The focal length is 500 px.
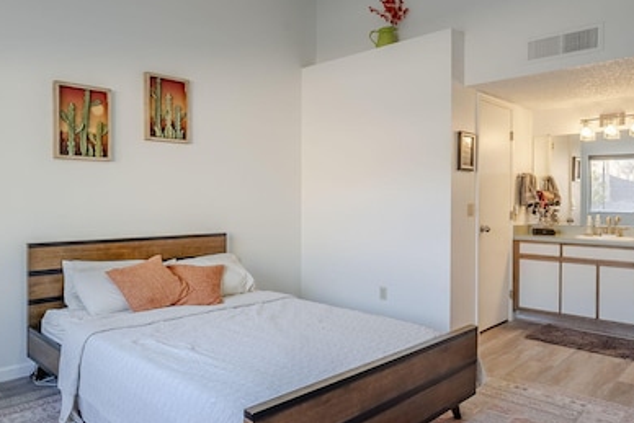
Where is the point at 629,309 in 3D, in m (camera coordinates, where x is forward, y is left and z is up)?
(4.62, -2.65, -0.83)

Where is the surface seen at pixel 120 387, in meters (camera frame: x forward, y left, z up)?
(2.28, 0.92, -0.82)

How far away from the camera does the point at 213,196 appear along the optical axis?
14.1 ft

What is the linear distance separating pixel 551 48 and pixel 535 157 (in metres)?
1.85

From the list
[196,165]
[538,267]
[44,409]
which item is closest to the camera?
[44,409]

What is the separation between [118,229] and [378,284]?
228 centimetres

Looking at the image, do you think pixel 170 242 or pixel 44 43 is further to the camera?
pixel 170 242

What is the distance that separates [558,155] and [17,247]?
201 inches

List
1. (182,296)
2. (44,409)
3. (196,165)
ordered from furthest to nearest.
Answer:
1. (196,165)
2. (182,296)
3. (44,409)

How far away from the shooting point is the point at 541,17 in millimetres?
3862

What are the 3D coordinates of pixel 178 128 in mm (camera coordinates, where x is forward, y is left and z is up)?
(4016, 1147, 688)

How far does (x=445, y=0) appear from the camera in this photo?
4.30 m

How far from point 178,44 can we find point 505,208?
11.2 feet

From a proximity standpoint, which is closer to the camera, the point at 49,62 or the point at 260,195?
the point at 49,62

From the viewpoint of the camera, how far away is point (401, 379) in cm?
239

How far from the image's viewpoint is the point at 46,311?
10.6 ft

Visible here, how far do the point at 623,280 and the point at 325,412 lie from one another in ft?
12.2

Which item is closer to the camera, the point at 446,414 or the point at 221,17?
the point at 446,414

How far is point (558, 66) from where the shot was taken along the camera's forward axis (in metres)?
3.80

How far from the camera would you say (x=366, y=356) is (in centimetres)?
246

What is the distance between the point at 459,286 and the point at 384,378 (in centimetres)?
218

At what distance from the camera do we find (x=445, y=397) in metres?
2.72

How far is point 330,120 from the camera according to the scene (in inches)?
191
